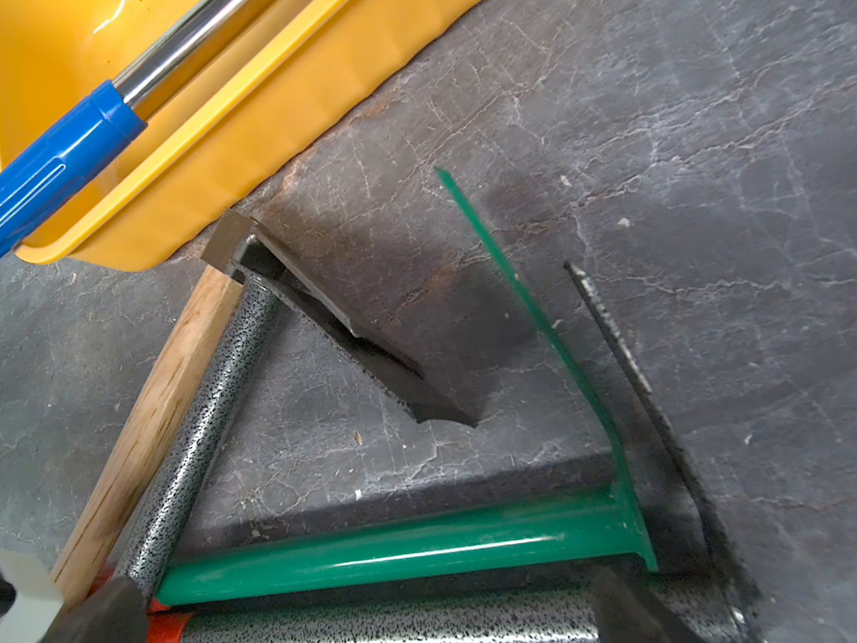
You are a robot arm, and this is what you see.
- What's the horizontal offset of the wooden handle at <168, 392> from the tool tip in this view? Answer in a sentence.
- Measured left/right from the fingertips, the wooden handle at <168, 392> sits 0.104 m left.
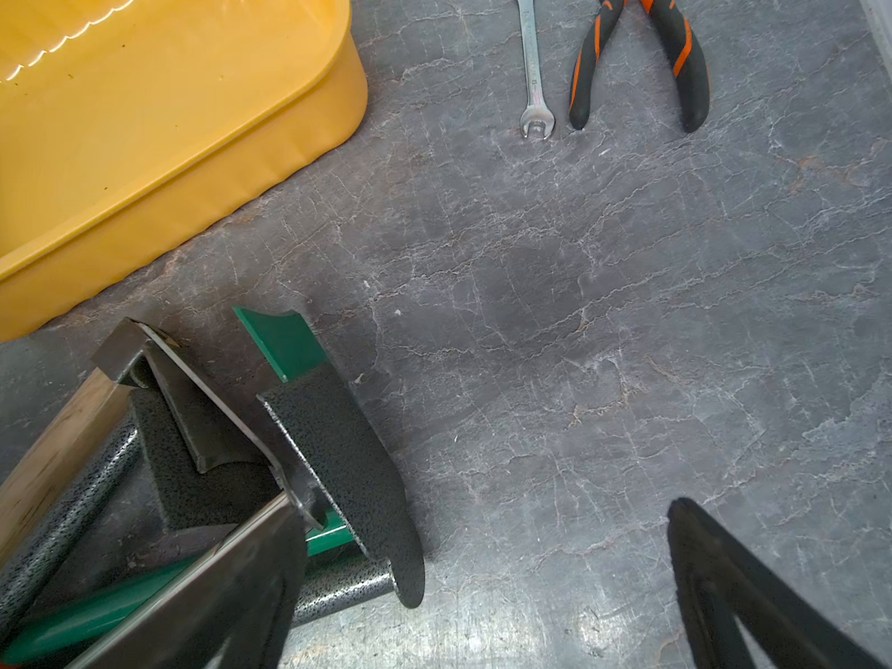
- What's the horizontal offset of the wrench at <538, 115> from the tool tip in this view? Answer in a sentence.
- Measured left/right from the fingertips, the wrench at <538, 115> sits 0.037 m right.
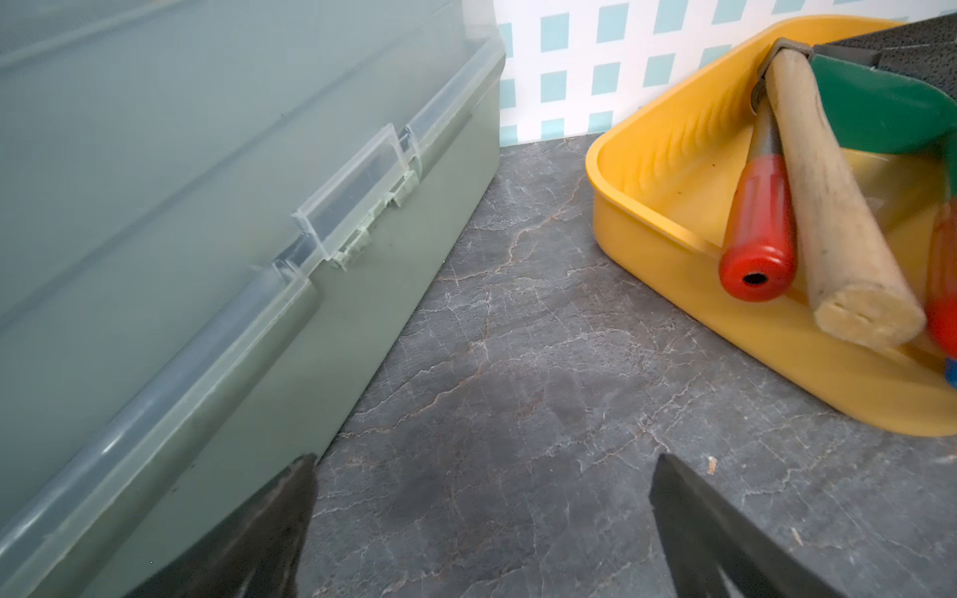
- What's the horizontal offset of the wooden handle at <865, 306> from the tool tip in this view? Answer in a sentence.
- Measured left/right from the fingertips, the wooden handle at <865, 306> sits 0.130 m right.
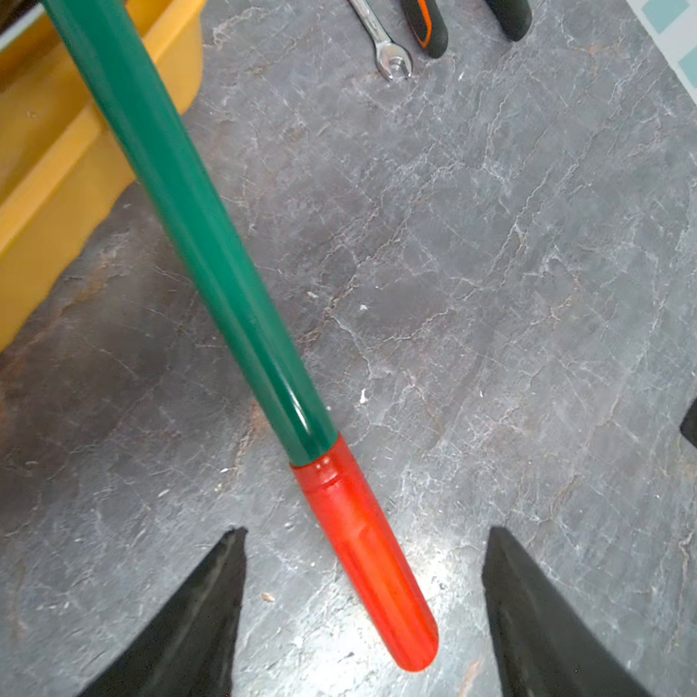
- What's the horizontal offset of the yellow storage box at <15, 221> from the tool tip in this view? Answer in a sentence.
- Measured left/right from the fingertips, the yellow storage box at <15, 221> sits 0.107 m left.
